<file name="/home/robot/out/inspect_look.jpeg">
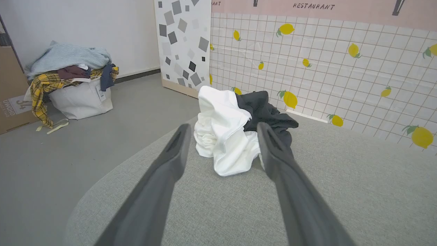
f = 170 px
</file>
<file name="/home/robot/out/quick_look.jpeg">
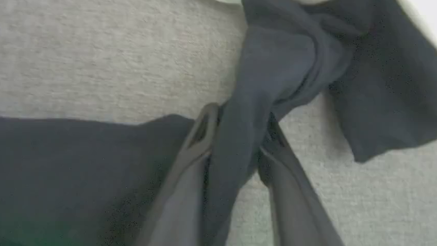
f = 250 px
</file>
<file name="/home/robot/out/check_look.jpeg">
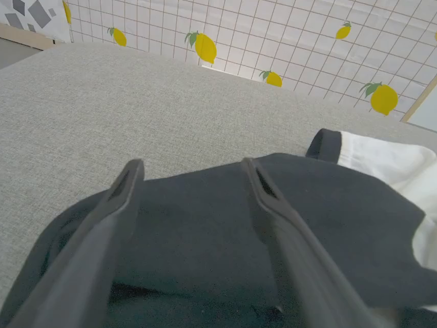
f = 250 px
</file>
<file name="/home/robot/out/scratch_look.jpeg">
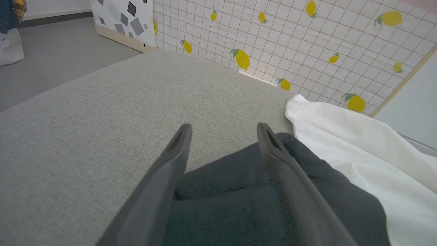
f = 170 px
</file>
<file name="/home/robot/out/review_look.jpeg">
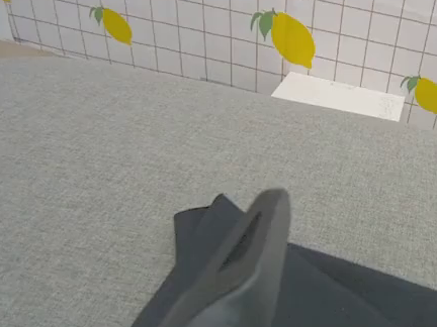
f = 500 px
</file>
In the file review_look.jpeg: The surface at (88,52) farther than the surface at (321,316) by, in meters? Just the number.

0.897

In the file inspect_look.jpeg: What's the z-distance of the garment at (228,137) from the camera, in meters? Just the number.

0.289

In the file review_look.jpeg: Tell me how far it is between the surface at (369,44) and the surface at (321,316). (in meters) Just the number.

0.724

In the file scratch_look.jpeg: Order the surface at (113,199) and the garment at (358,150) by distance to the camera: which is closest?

surface at (113,199)

